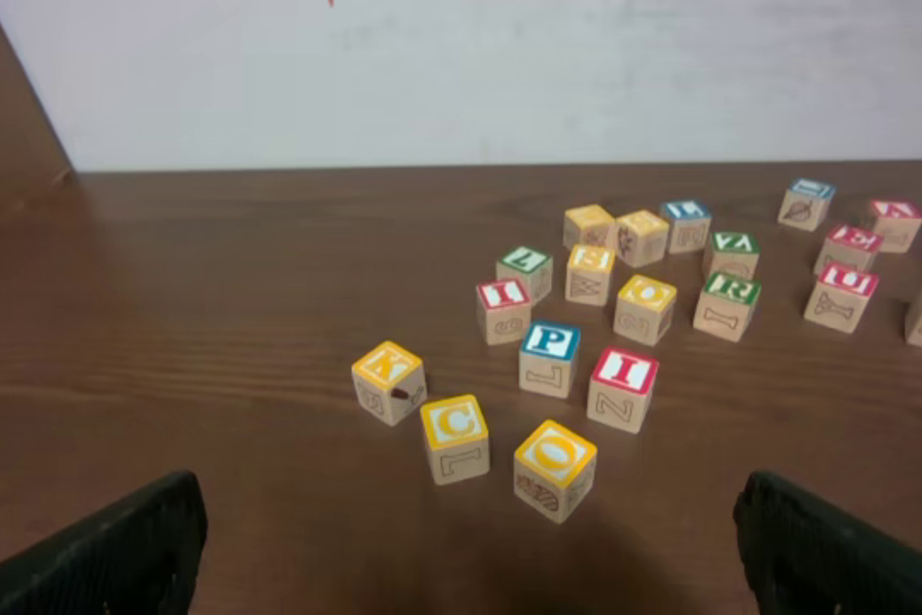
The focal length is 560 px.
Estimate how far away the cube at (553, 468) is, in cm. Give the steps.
Actual size ≈ 4.1 cm
Edge pixels: (519, 445), (588, 493)
Size in the image = √((588 - 519)² + (493 - 445)²) = 84 px
Distance = focal length × actual size / size in the image = 560 × 4.1 / 84 = 27.3 cm
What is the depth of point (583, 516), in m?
0.266
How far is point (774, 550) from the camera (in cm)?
7.9
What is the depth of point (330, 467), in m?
0.297
